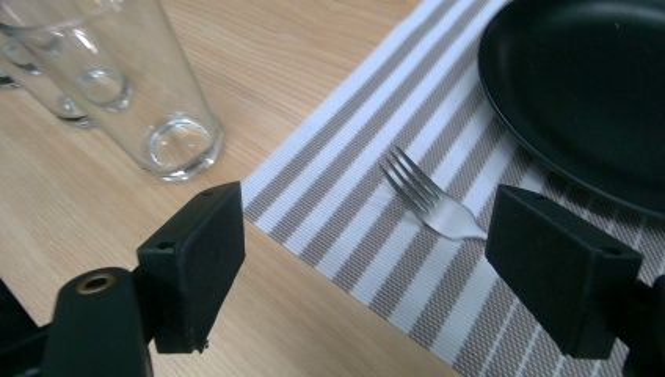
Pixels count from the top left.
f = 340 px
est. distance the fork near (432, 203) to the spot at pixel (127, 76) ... 16.5 cm
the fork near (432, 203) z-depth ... 19.4 cm
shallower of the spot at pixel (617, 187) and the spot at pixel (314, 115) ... The spot at pixel (617, 187)
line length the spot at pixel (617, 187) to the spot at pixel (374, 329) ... 14.5 cm
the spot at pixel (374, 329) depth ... 16.5 cm
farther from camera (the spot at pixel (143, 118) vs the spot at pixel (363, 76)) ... The spot at pixel (363, 76)
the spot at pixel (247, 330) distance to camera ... 16.9 cm
